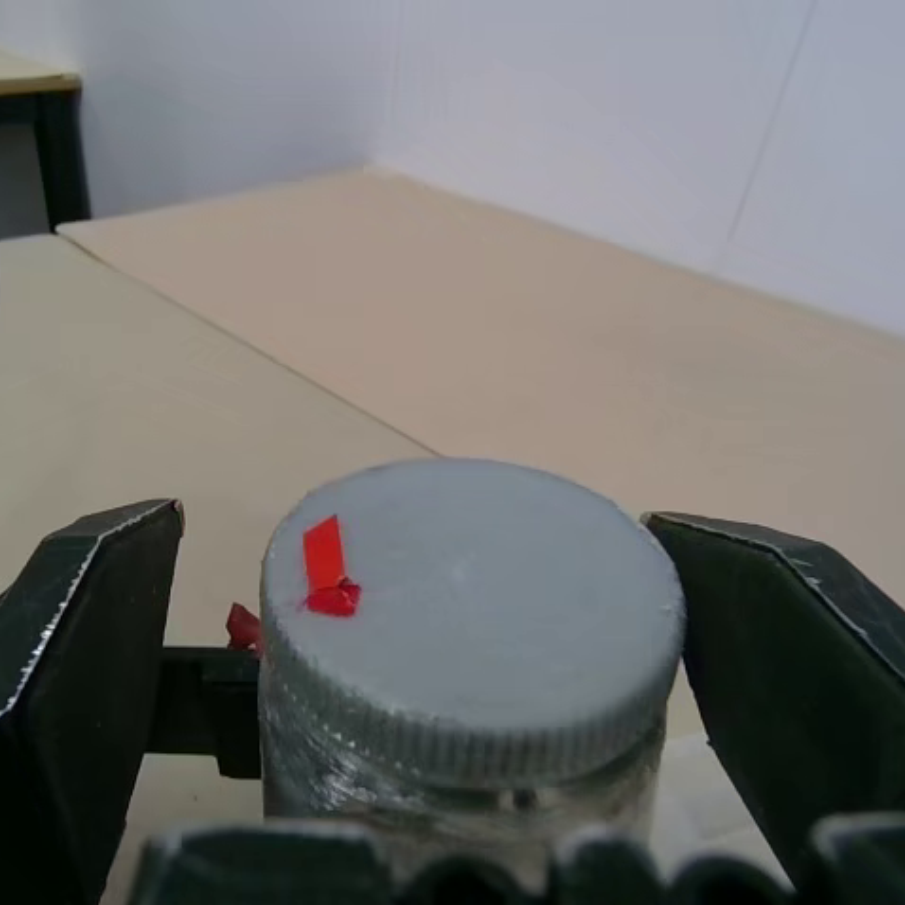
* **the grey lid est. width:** 1.7 inches
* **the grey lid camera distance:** 2.8 inches
